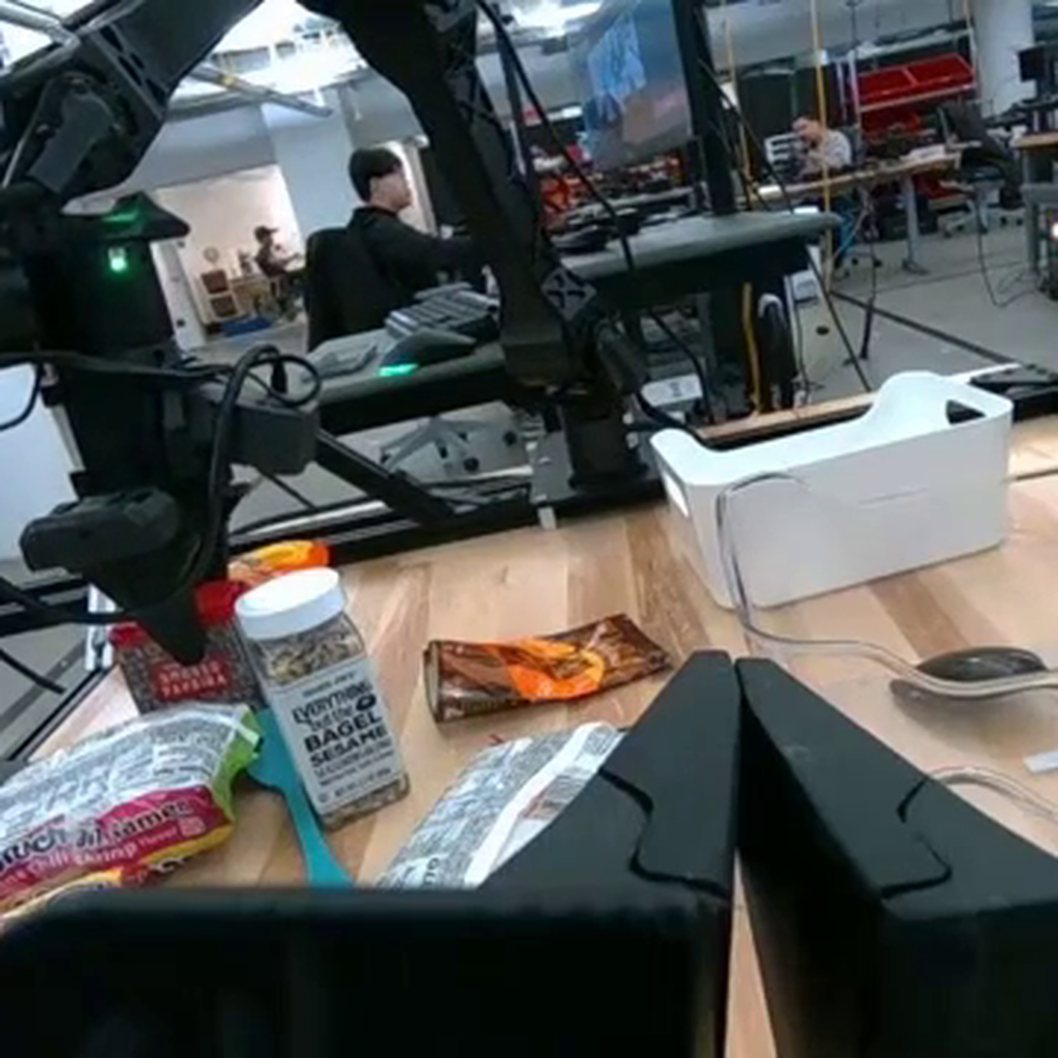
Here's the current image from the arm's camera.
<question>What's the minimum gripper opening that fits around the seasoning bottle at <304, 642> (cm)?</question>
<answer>Just about 4.4 centimeters.</answer>
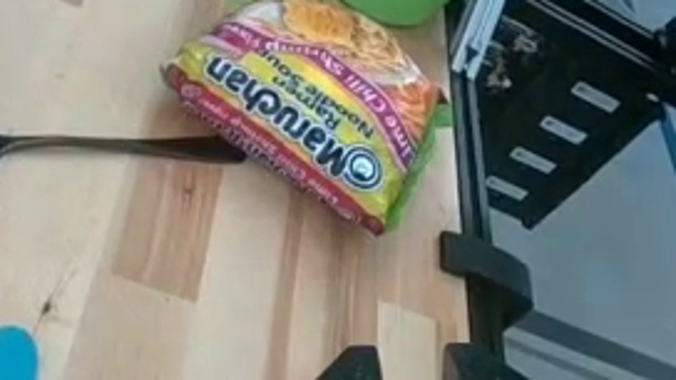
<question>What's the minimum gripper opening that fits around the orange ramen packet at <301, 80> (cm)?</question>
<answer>Just about 11.7 centimeters.</answer>
